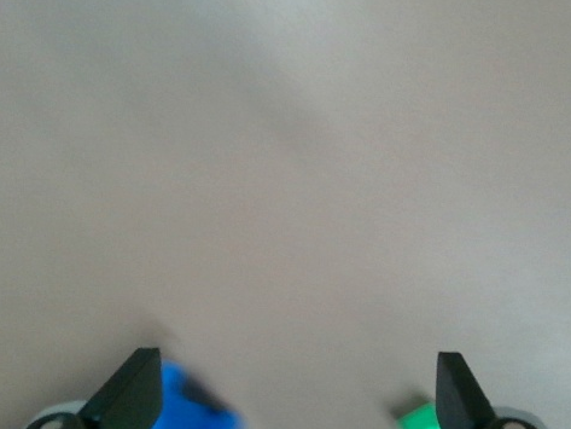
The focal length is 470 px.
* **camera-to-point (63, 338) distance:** 44.7 centimeters
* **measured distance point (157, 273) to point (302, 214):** 13.9 centimeters
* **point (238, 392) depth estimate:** 41.7 centimeters
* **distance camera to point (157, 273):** 41.9 centimeters
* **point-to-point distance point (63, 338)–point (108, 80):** 23.6 centimeters
